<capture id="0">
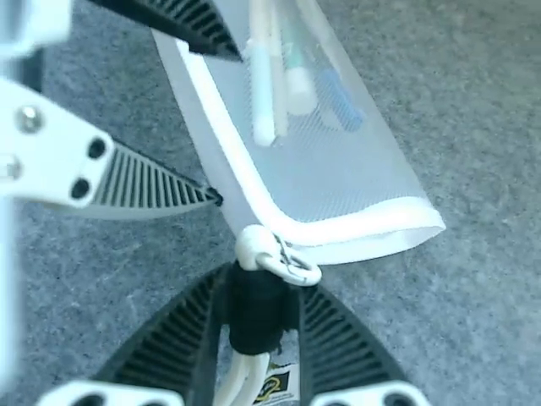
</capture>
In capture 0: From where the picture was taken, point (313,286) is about 5 in away.
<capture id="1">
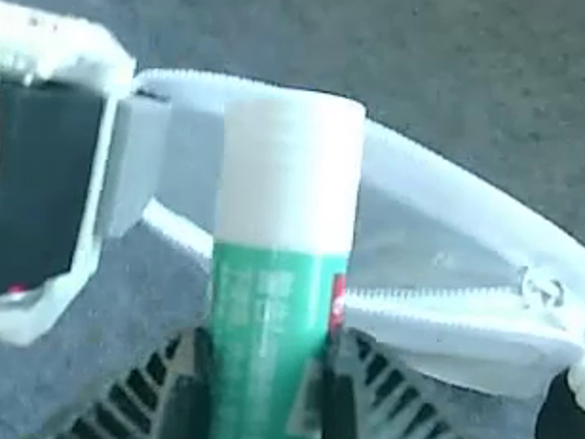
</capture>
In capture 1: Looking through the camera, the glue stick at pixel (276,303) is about 5 in away.
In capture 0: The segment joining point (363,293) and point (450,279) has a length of 2 in.
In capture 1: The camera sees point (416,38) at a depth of 19 in.
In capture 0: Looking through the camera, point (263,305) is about 4 in away.
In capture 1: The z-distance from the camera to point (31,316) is 5 in.
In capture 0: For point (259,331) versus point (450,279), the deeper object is point (450,279).
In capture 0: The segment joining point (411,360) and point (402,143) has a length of 5 in.
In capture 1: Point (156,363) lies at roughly 5 in from the camera.
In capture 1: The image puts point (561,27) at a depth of 20 in.
